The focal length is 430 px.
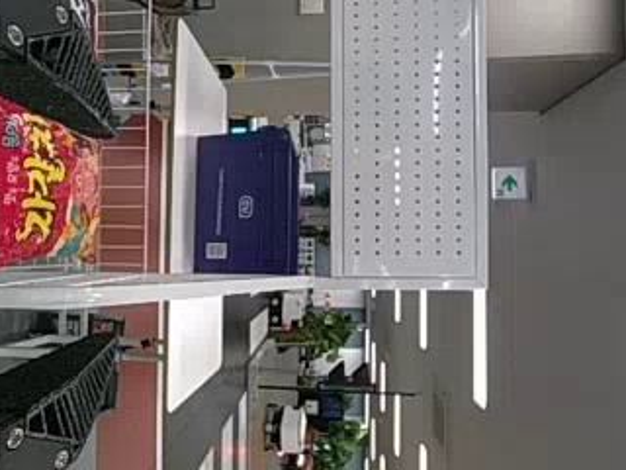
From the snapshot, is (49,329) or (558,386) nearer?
(49,329)

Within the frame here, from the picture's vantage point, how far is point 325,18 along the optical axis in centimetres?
226.9

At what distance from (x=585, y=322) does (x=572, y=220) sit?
1.948 feet

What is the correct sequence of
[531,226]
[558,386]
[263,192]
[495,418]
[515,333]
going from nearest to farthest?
1. [263,192]
2. [558,386]
3. [531,226]
4. [515,333]
5. [495,418]

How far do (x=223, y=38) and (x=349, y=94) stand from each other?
2041 mm

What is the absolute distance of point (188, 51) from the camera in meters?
1.373

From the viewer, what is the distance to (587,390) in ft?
8.151

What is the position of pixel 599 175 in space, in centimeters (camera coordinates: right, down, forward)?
(152.5, -32.0, 237.8)

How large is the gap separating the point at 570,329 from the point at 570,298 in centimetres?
18.8

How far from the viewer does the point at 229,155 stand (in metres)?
1.423

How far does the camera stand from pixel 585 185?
2494 mm

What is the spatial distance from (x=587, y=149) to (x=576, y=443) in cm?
170.4

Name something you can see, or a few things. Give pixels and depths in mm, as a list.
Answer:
- red bag [14,185]: 358 mm

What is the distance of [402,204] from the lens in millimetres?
549

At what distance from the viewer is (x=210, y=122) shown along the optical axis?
159.8 cm

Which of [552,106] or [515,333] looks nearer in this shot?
[552,106]

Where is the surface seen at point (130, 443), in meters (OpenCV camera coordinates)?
(-0.975, 1.110, 2.180)

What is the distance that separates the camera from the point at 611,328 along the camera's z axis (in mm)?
2282
